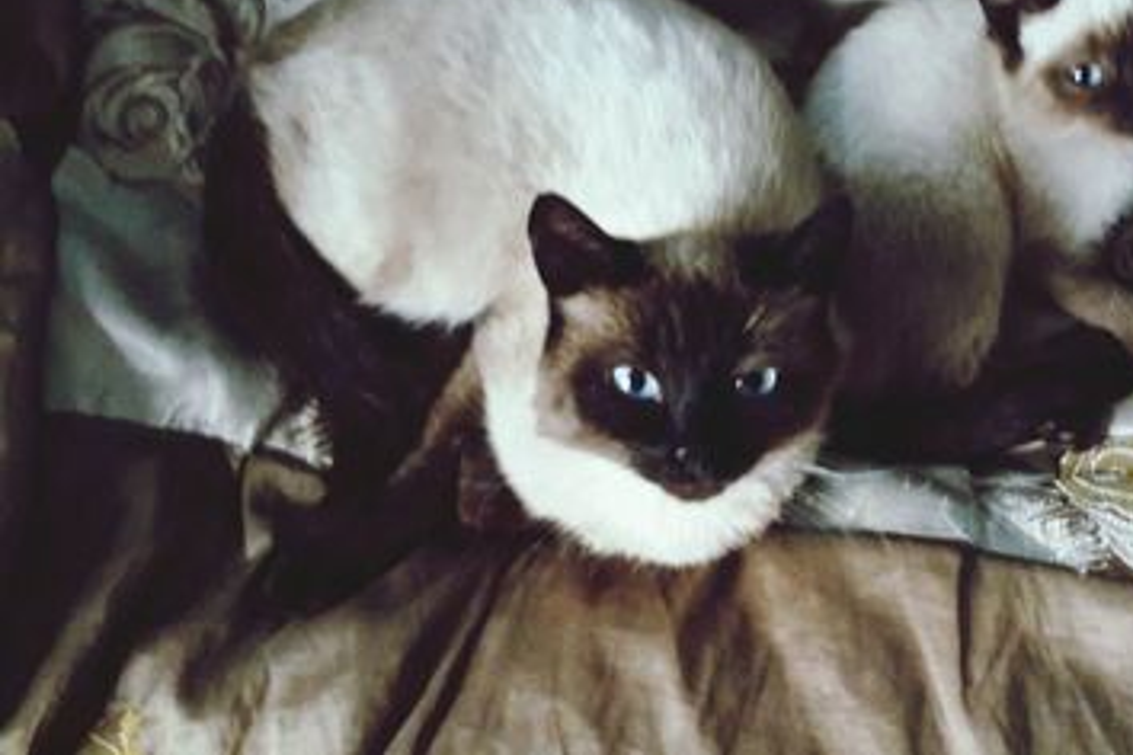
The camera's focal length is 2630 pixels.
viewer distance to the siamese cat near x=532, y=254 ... 37.3 inches
